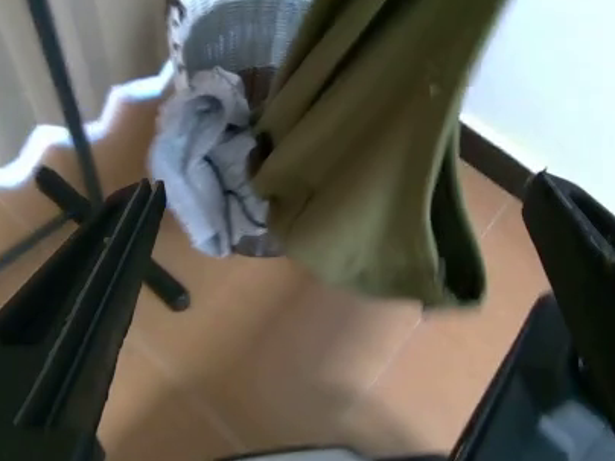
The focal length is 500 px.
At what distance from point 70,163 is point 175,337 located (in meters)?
0.418

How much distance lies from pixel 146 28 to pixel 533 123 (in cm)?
85.2

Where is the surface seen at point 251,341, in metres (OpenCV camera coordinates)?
(-0.097, 0.192, 0.870)

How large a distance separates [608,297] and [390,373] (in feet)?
2.539

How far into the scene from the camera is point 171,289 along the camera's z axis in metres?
0.866

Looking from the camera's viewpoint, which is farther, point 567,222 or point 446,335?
point 446,335

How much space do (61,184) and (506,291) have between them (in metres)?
0.903

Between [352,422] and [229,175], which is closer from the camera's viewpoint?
[229,175]

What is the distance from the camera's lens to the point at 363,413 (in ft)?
2.770

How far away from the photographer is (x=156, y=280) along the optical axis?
34.36 inches

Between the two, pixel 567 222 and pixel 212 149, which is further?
pixel 212 149

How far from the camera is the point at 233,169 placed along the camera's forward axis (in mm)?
526

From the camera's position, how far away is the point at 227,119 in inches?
19.31

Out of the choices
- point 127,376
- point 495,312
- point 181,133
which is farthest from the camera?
point 495,312

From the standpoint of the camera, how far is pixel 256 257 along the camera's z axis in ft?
3.134

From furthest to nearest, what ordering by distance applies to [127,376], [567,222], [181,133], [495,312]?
1. [495,312]
2. [127,376]
3. [181,133]
4. [567,222]

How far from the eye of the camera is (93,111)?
1021 mm

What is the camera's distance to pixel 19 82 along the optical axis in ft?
2.785

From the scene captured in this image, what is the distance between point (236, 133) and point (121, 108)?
2.223ft

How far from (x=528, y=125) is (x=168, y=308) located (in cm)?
85.1

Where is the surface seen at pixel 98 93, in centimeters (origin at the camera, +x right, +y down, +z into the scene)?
(-43.2, -28.4, 100.9)

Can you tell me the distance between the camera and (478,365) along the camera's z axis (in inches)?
36.28

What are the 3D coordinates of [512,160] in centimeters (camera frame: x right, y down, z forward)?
(46.8, -16.2, 113.1)
